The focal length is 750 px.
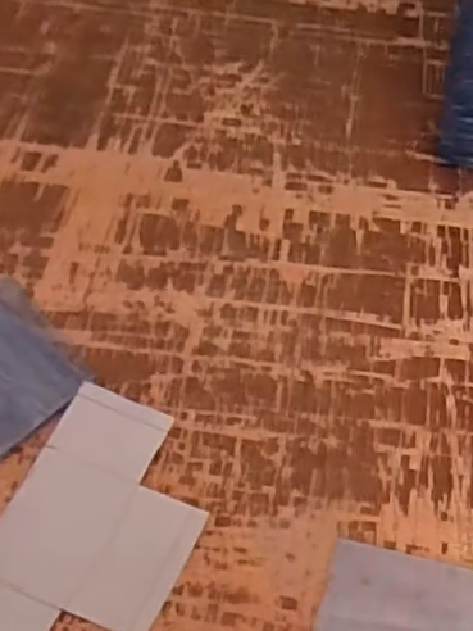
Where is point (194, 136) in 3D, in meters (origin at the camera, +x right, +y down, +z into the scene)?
(-0.029, -0.134, 0.638)

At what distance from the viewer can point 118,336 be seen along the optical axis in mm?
510

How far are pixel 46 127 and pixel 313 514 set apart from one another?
15.28 inches

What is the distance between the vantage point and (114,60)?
0.707 meters

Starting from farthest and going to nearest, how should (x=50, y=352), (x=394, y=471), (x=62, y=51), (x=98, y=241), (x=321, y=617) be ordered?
(x=62, y=51) → (x=98, y=241) → (x=50, y=352) → (x=394, y=471) → (x=321, y=617)

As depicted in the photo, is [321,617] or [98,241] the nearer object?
[321,617]

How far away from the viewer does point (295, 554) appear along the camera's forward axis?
40.1cm

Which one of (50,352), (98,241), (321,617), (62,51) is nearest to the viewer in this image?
(321,617)

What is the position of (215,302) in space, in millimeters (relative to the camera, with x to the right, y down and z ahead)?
(-12, -7, 524)

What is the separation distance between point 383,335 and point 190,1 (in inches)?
16.19

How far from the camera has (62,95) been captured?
676mm

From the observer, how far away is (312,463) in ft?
1.430

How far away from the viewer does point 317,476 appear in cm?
43.1

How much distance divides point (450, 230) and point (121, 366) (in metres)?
0.259

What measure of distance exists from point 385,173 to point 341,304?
0.452 ft

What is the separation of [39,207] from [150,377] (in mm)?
175

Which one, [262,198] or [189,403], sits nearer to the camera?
[189,403]

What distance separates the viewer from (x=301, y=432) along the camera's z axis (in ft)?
1.477

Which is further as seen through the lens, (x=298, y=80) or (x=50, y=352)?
(x=298, y=80)

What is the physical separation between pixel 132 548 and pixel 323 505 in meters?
0.109

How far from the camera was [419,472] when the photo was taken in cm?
42.8

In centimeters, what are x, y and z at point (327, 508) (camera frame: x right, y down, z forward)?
(5.1, 11.0, 41.7)

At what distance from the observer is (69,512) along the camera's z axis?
0.424m
